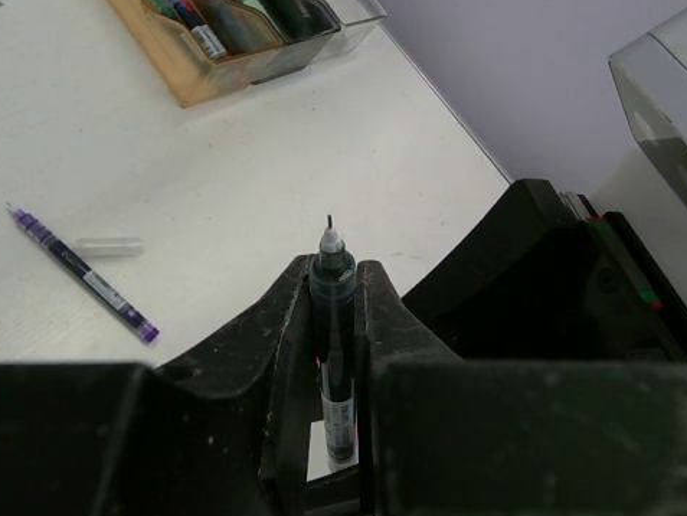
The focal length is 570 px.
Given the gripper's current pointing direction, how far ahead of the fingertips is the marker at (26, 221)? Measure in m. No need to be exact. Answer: 0.13 metres
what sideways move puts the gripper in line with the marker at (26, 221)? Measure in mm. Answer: left 201 millimetres
